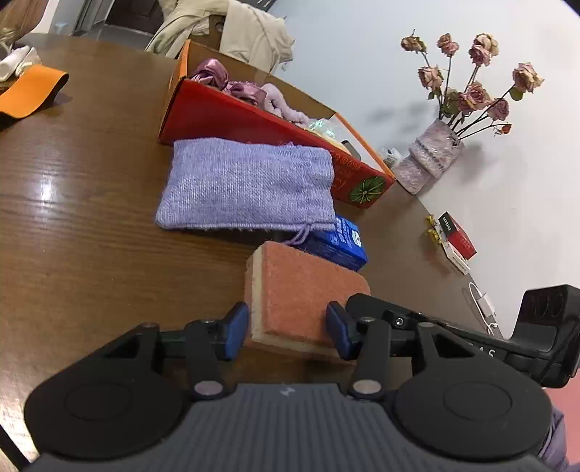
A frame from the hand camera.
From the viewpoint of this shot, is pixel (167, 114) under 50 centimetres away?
yes
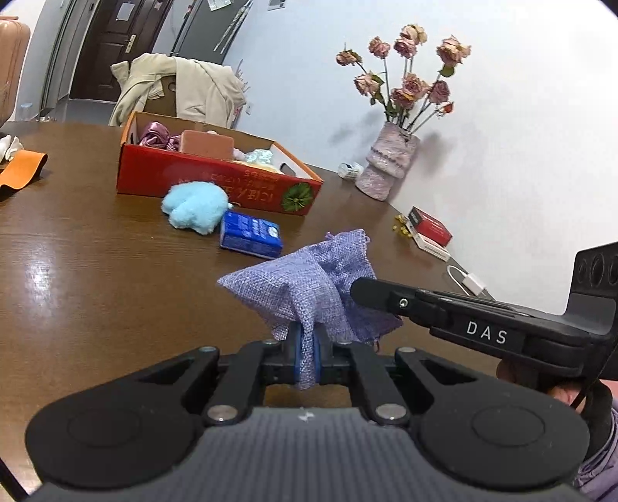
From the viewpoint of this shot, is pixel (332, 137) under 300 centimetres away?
yes
